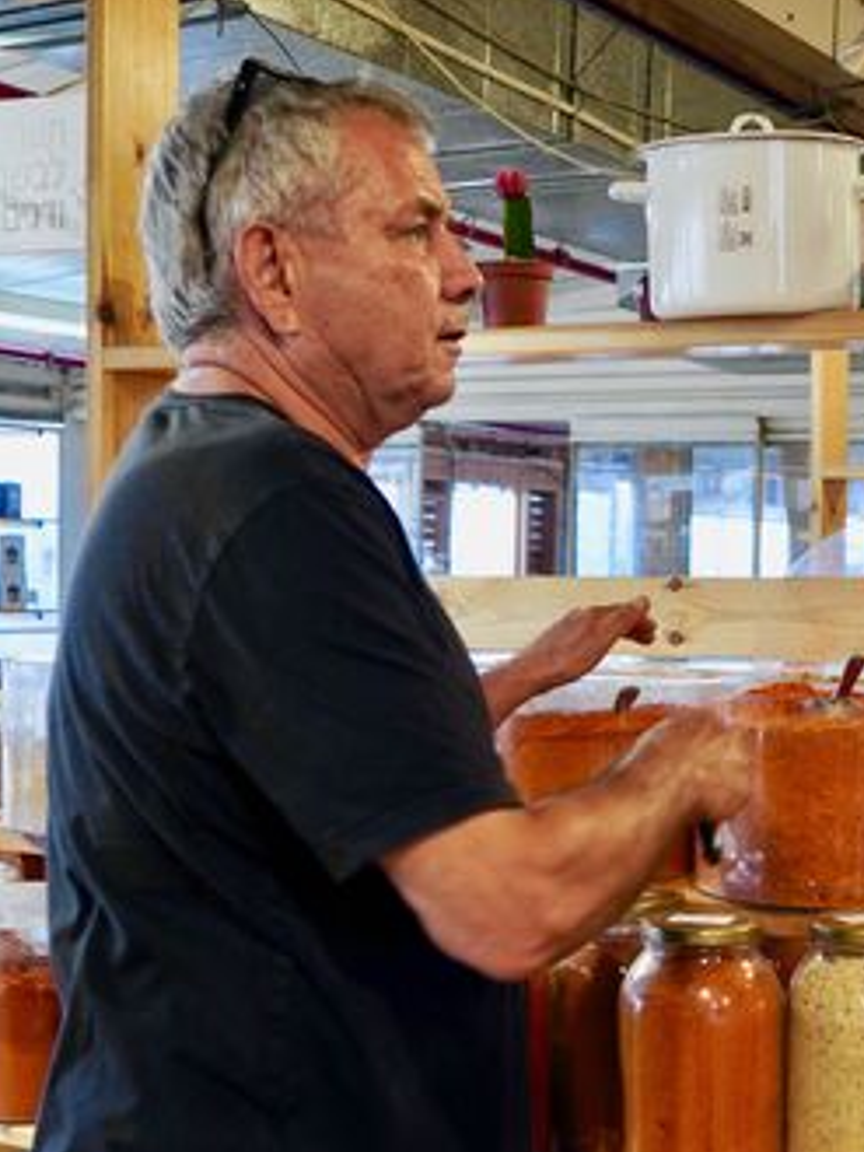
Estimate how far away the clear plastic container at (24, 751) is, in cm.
202.7
